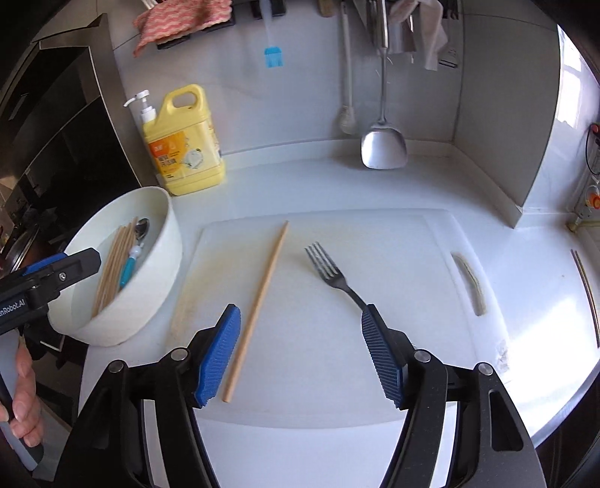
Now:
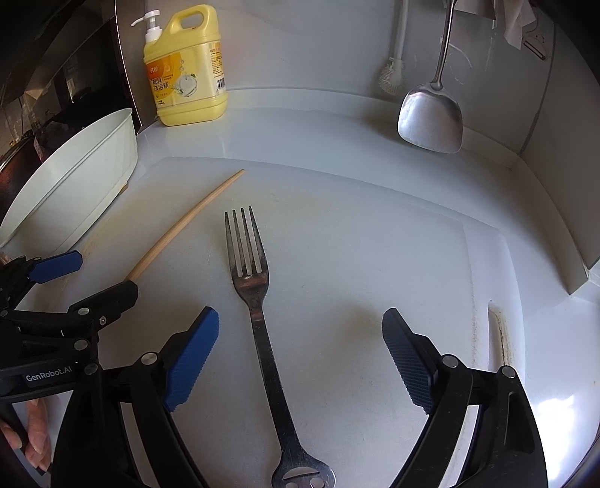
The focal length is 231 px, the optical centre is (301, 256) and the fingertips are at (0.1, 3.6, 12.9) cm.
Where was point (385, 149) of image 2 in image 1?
[355, 178]
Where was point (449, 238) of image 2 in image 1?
[418, 228]
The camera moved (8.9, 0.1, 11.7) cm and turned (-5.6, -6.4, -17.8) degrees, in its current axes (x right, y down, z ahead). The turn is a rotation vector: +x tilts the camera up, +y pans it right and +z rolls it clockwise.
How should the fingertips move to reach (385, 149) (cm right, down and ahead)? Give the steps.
Same point in image 1: (355, 178)
Lens distortion: too large to triangulate
Estimated depth ≈ 25.3 cm
Right of the camera ≈ 10.5 cm
Down from the camera ≈ -13.4 cm
Offset = (right, down, depth) - fingertips = (10.5, -13.4, 25.3) - (0.1, 3.6, 12.9) = (10.4, -17.0, 12.4) cm
Would closing now pinch that exact spot? no
